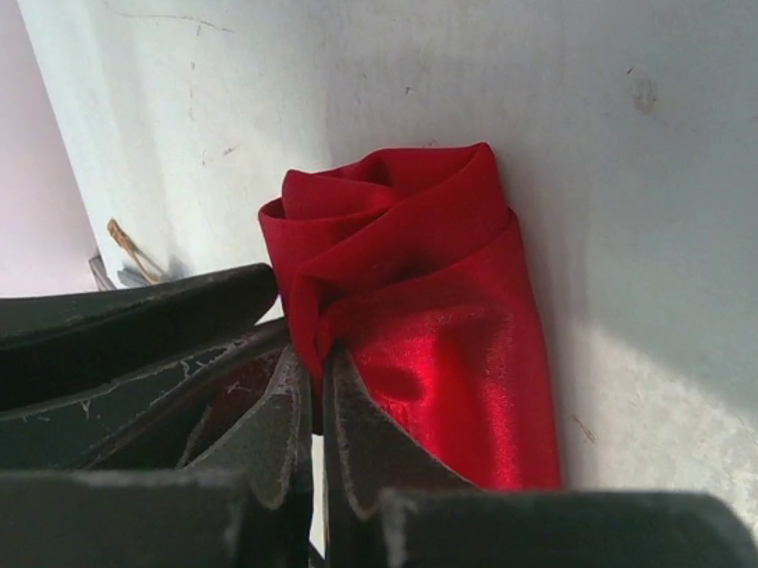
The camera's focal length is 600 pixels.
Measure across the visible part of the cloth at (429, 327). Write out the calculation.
True size: about 5.3 cm
Edge pixels: (300, 356), (534, 304)
Size in pixels = sqrt((534 - 300)^2 + (356 - 304)^2) = 240 px
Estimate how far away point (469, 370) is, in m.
0.134
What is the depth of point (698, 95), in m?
0.092
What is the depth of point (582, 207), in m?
0.117
